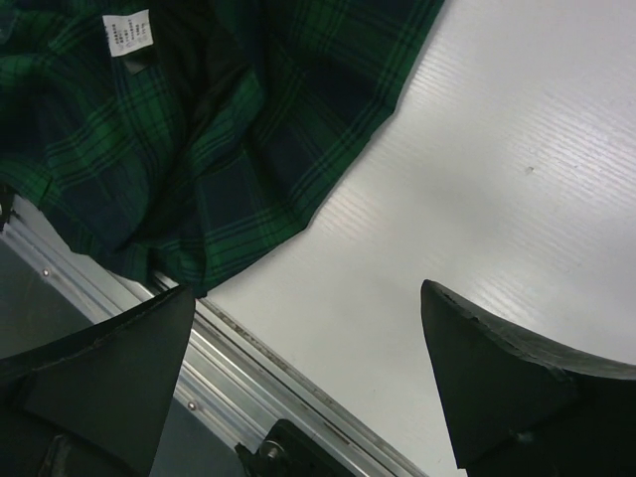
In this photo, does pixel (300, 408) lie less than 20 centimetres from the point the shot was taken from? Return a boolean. false
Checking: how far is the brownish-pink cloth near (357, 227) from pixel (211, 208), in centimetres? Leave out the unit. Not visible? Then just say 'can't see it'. can't see it
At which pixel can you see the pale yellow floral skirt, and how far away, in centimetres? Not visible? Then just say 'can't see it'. can't see it
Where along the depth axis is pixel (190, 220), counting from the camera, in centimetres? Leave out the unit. 33.5
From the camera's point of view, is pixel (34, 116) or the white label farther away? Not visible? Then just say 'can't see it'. pixel (34, 116)
